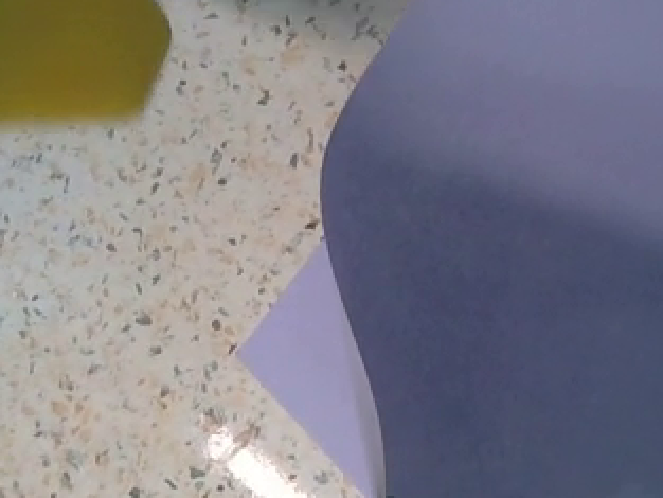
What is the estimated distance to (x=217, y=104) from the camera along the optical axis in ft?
0.642

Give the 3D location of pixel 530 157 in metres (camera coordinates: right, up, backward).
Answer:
(0.039, 0.018, -0.159)

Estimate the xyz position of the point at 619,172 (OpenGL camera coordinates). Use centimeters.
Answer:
(5.3, 1.4, -15.0)

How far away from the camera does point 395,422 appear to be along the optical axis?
0.165 m

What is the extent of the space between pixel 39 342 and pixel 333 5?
0.111m

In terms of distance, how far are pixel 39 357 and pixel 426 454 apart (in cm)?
10.5

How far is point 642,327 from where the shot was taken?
0.474 ft

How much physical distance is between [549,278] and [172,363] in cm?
8.9

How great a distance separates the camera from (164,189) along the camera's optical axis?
0.656 ft

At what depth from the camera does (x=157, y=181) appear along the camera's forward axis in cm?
20.1

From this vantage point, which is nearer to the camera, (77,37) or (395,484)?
(77,37)

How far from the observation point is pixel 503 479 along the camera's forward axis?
0.154 m

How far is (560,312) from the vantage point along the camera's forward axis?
0.499ft

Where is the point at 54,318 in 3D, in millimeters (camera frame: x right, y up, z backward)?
(-69, -17, -211)

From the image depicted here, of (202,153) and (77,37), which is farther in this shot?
(202,153)

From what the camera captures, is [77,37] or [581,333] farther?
[581,333]

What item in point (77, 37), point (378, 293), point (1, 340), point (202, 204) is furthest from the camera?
point (1, 340)

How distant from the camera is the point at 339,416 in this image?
0.172 metres

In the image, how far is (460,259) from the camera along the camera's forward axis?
16.3 cm

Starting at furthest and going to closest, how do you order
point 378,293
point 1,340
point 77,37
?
point 1,340 > point 378,293 > point 77,37

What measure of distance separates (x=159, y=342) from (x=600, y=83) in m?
0.112

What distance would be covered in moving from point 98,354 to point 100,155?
49 millimetres
